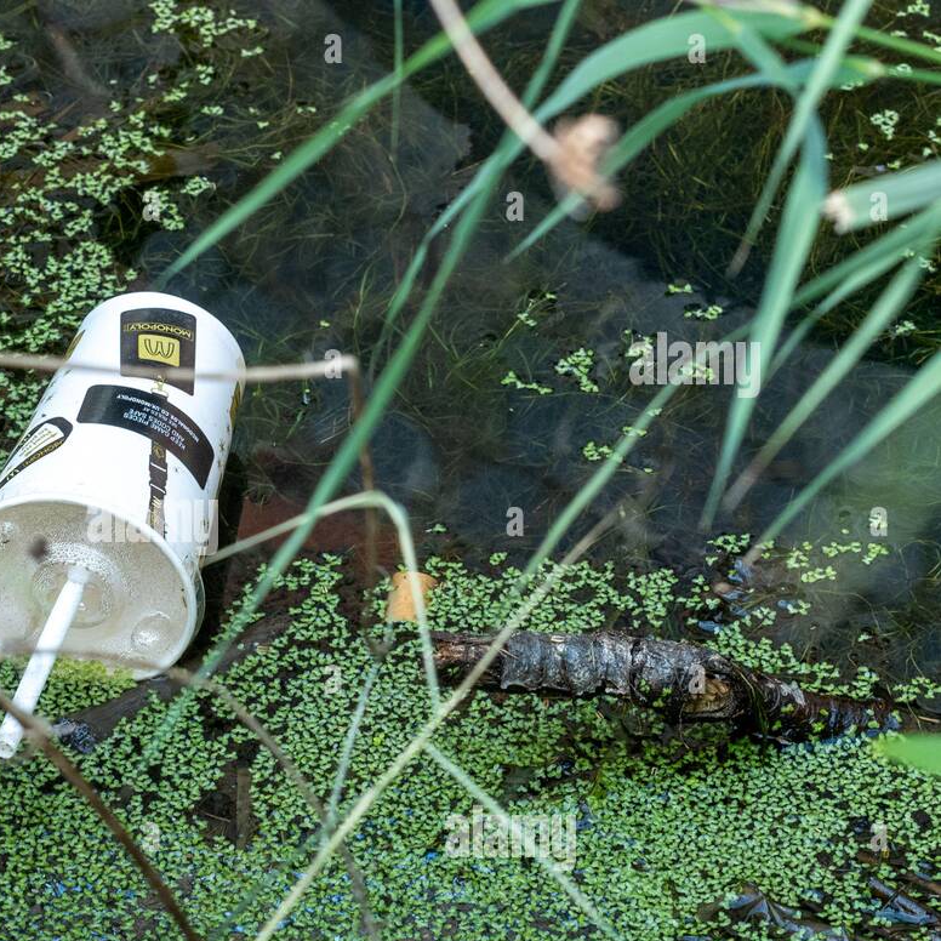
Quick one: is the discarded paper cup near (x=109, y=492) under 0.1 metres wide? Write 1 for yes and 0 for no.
1
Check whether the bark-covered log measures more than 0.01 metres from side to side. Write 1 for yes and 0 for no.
1
